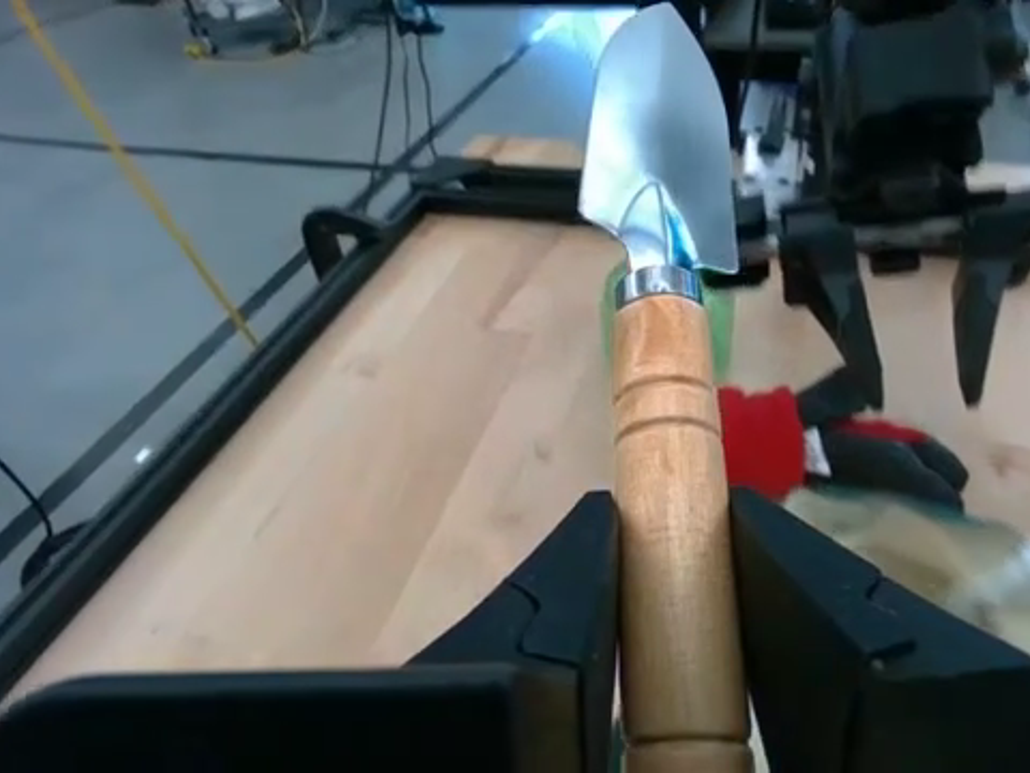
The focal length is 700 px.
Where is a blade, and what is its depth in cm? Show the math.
Pixel: (655, 149)
Edges: (587, 157), (729, 148)
Span in the image = sqrt((729 - 587)^2 + (157 - 148)^2) = 142 px
Actual span ≈ 2.8 cm
Depth = focal length * actual span / span in the image = 700 * 2.8 / 142 = 13.8 cm
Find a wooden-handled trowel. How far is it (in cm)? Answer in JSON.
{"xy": [661, 323], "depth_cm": 11.2}
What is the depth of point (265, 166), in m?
2.884
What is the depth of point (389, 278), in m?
0.577
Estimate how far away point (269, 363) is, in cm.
48.2
